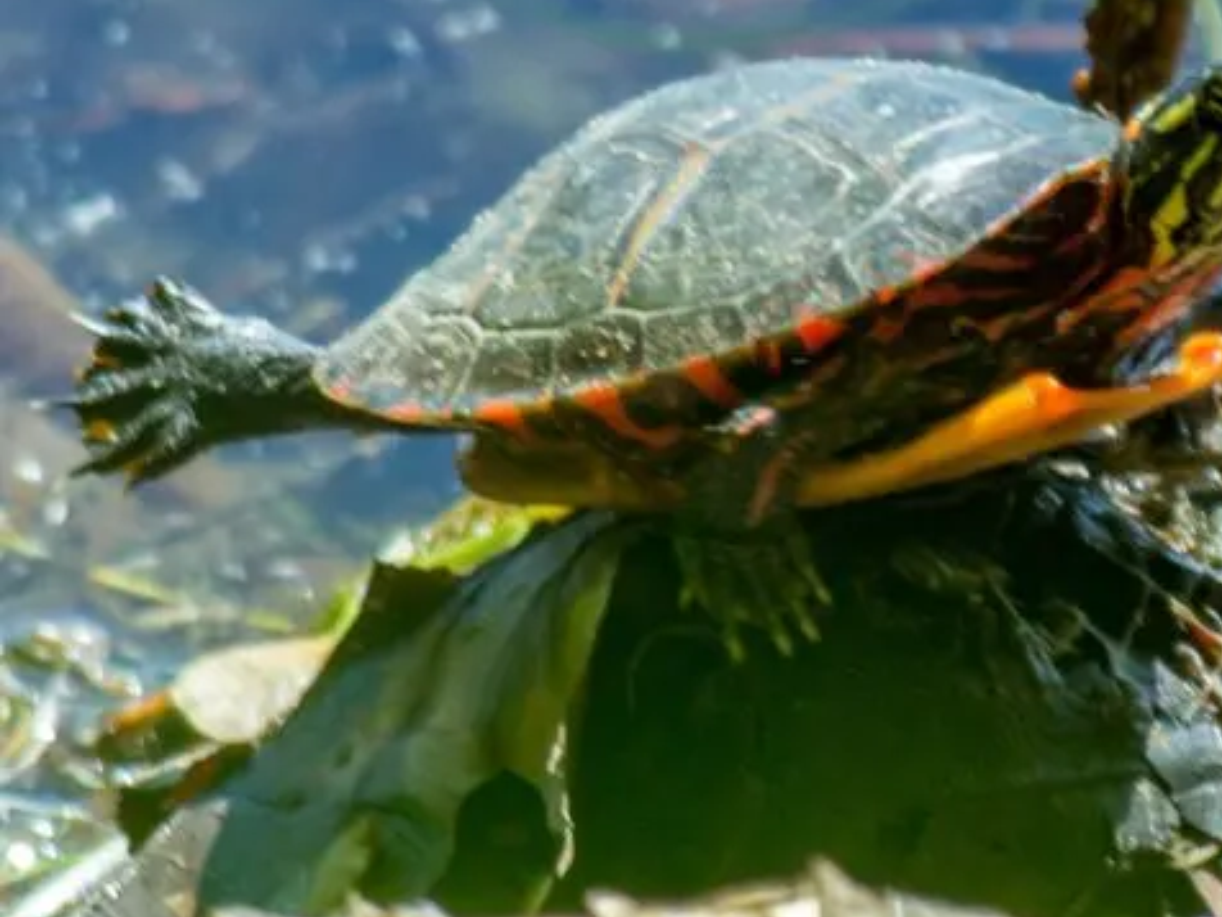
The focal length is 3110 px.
[request] What's the camera's distance to the turtle shell at (709, 237)? Reply in plain English.
[reply] Somewhere near 46.6cm.
[request] Depth reading at the painted turtle at (784, 288)? Reply in plain English.
[reply] Roughly 45.2cm.
[request] What would a ruler say the turtle shell at (709, 237) is, lengthwise? Reply in plain English.
[reply] Best guess, 12.6cm.
